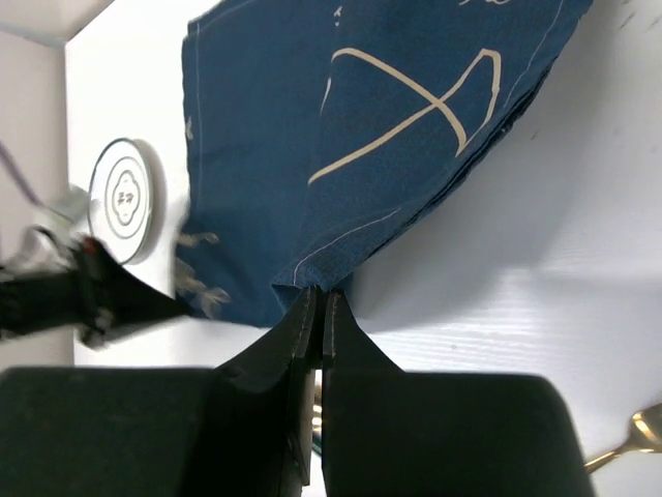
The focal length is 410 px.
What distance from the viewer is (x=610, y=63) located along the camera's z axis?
0.25m

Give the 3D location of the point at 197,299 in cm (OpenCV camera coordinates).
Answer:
(-16.2, 6.1, 45.8)

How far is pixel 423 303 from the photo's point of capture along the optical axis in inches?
12.43

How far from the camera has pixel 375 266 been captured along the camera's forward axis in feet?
1.12

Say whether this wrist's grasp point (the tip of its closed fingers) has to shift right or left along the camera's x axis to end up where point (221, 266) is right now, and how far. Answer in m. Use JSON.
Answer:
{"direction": "left", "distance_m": 0.125}

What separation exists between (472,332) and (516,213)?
9.0cm

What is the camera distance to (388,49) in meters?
0.29

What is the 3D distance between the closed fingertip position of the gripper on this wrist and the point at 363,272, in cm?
20.0

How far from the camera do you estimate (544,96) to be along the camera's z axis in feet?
0.88

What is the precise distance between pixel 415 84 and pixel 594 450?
0.873 feet

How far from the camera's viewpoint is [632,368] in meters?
0.24

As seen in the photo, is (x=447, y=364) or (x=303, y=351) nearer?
(x=303, y=351)

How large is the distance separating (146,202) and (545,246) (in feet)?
1.61

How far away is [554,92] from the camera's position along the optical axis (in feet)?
0.87

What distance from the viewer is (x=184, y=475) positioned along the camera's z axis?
31 millimetres

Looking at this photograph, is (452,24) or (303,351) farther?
(452,24)

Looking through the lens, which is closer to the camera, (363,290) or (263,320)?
(363,290)

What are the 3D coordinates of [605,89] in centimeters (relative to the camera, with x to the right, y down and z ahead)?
(16.5, -9.7, 24.9)

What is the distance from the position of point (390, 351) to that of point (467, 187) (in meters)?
0.14

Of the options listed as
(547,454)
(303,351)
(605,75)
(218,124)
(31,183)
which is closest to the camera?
(547,454)

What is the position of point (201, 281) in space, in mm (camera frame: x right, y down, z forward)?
(-158, 40, 459)

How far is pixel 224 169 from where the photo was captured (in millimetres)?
452

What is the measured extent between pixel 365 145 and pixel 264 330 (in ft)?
0.74

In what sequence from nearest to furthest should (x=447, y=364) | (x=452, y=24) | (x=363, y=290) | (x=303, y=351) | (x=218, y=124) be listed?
(x=303, y=351) → (x=452, y=24) → (x=447, y=364) → (x=363, y=290) → (x=218, y=124)

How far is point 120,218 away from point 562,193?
0.57 m

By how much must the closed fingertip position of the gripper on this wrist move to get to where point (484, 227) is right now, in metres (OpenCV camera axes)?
(0.109, -0.032, 0.141)

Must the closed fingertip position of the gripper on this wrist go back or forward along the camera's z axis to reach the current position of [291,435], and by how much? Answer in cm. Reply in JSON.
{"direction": "back", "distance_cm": 8.8}
